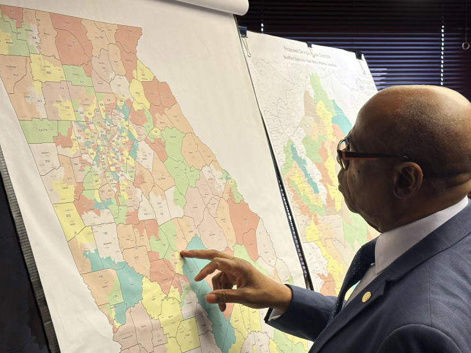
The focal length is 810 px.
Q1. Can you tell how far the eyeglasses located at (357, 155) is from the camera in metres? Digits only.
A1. 1.30

